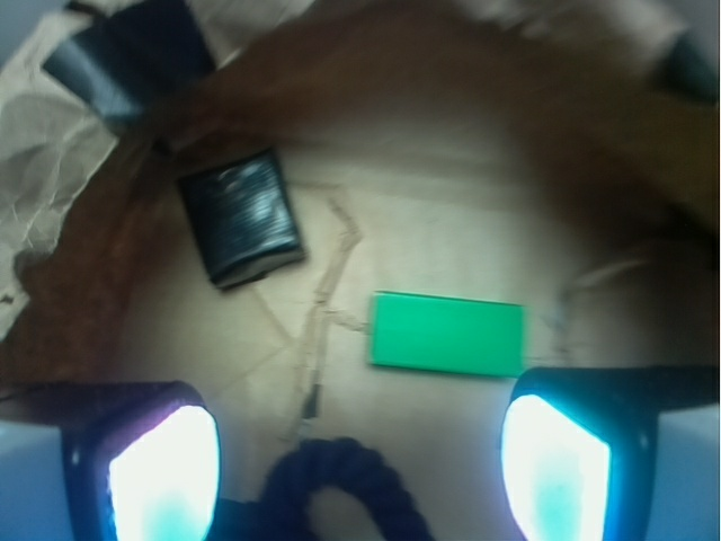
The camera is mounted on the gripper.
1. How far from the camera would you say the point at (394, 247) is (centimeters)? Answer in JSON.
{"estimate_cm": 16.9}
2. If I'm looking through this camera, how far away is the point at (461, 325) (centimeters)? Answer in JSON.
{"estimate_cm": 14.8}
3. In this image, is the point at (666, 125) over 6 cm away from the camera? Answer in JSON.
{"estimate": true}
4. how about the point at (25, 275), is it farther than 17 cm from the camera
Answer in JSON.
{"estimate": false}
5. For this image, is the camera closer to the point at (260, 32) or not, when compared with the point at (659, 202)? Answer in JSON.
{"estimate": true}
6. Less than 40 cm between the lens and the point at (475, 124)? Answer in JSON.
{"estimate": true}
